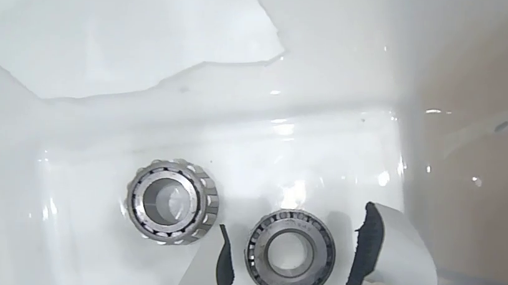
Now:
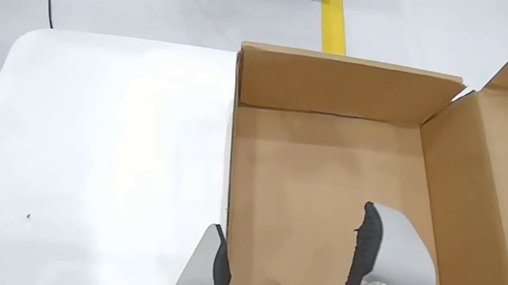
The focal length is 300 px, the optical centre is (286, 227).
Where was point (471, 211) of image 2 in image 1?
out of view
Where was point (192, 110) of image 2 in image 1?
out of view
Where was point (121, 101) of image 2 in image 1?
out of view
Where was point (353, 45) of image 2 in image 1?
out of view
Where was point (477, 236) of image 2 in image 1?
out of view
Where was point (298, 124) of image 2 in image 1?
out of view
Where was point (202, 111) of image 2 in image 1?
out of view
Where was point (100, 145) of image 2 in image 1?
out of view
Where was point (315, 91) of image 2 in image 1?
out of view
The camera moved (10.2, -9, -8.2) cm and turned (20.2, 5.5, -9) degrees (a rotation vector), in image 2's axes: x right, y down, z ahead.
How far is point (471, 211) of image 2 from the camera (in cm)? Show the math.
Same point in image 1: out of view, so can't triangulate
Depth by eye ≈ 25.3 cm
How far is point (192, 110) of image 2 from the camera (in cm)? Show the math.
Same point in image 1: out of view, so can't triangulate
Depth by eye ≈ 28.6 cm
